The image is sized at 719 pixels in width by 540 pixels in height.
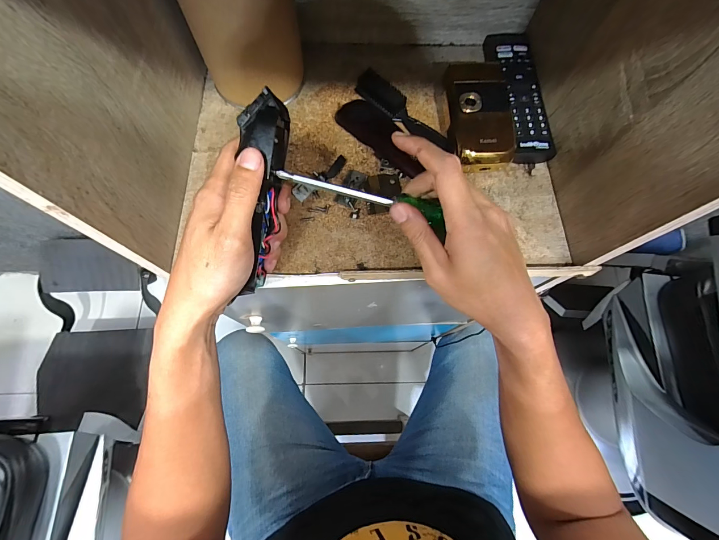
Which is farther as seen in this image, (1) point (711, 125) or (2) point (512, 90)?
(2) point (512, 90)

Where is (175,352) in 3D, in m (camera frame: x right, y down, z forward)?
(-0.141, 0.063, 0.247)

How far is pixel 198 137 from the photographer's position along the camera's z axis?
347 millimetres

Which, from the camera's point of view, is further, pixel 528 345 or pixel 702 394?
pixel 702 394

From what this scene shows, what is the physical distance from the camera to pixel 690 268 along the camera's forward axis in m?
0.670

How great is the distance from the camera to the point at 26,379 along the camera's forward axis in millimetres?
1066

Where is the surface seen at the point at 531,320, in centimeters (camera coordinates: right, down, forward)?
(13.1, 3.9, 24.7)

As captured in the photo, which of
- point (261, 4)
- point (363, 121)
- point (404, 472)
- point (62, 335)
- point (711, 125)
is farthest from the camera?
point (62, 335)

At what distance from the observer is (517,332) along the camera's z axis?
0.821 feet

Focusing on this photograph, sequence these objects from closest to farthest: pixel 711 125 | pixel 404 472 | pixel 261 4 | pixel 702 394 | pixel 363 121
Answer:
pixel 711 125 → pixel 261 4 → pixel 363 121 → pixel 404 472 → pixel 702 394

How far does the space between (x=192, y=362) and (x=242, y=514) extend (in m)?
0.358

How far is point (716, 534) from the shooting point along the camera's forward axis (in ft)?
1.480

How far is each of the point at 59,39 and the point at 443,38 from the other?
373mm

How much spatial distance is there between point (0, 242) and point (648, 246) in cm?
191.0

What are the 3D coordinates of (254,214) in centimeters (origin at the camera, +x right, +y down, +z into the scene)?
(-7.9, -4.2, 24.1)

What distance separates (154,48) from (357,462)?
589mm

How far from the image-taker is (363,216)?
0.323 m

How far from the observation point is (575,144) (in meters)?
0.303

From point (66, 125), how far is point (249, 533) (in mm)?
537

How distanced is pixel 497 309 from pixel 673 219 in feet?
0.411

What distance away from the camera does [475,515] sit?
44.4 centimetres

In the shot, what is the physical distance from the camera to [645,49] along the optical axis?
0.761 feet

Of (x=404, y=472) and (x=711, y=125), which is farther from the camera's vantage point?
(x=404, y=472)
